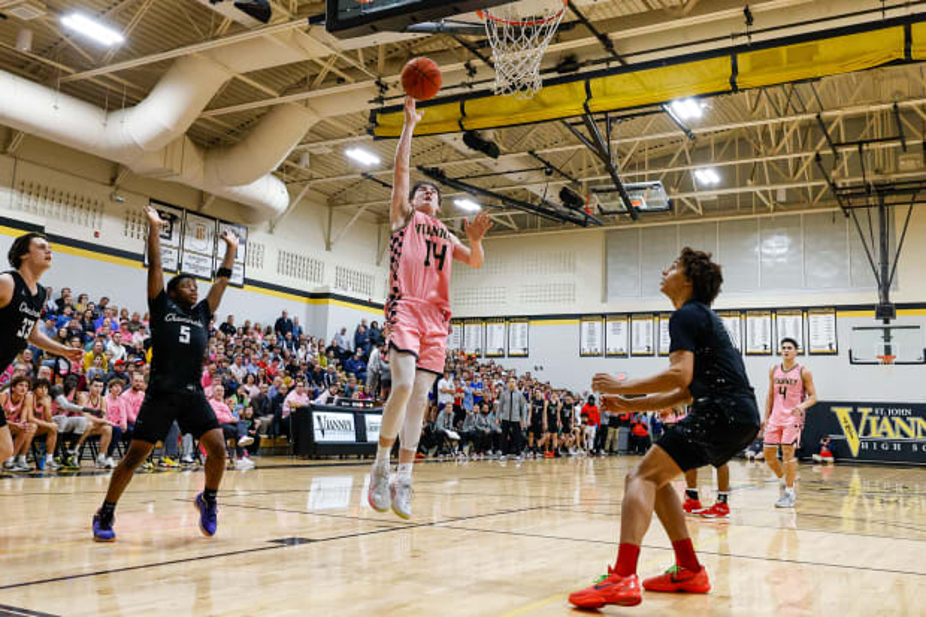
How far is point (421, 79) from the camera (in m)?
4.80
